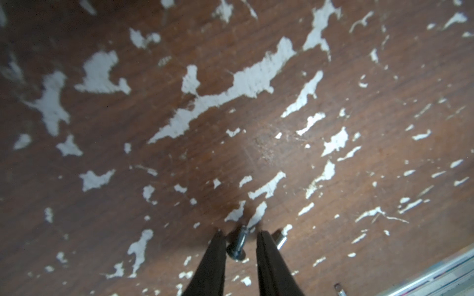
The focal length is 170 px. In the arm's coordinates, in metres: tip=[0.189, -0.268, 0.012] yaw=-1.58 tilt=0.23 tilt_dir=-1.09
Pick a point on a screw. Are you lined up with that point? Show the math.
Screw: at (236, 252)
Spot straight below the gripper: (239, 240)
Gap right in the image ≈ -0.003 m
Gap up in the image ≈ -0.006 m
Image right, in the arm's axes = (cos(yaw), sin(yaw)) = (cos(-1.58), sin(-1.58)) = (-0.009, -1.000)
Image up, in the arm's axes = (-sin(yaw), cos(yaw)) = (1.000, -0.009)
Move = gap right · image right + gap up · image up = -0.003 · (-0.009, -1.000) + (-0.006) · (1.000, -0.009) = (-0.006, 0.003) m
Goal = tip + move = (0.189, -0.268) + (-0.006, 0.003) = (0.183, -0.265) m
Length of the move = √((-0.006)² + 0.003²) = 0.007 m
Lined up (within 0.02 m)? 0.007 < 0.02, so yes
